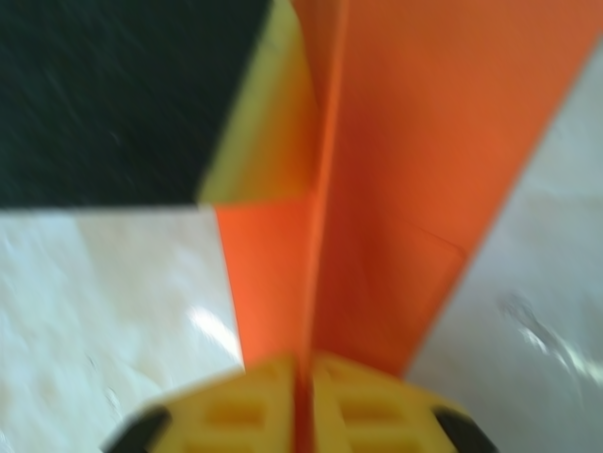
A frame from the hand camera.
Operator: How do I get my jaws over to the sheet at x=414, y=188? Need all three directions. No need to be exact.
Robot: right 0.03m / up 0.04m / forward 0.02m
